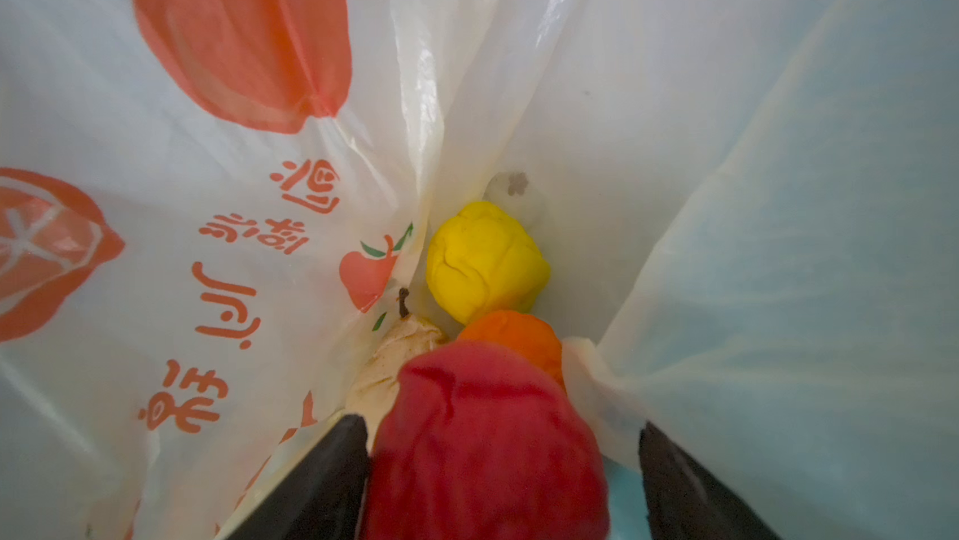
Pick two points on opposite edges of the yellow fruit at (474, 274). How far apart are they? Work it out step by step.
Real span ≈ 5.7 cm
Edge pixels: (438, 303), (527, 234)
Span in the image = √((527 - 438)² + (303 - 234)²) = 113 px
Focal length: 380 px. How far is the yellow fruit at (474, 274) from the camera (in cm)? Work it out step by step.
Distance = focal length · real span / span in the image = 380 · 5.7 / 113 = 19.2 cm
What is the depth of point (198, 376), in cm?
14.4
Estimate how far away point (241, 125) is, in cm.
11.3
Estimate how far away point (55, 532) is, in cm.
10.7
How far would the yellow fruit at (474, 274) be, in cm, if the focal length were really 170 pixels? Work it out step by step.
Distance = focal length · real span / span in the image = 170 · 5.7 / 113 = 8.6 cm
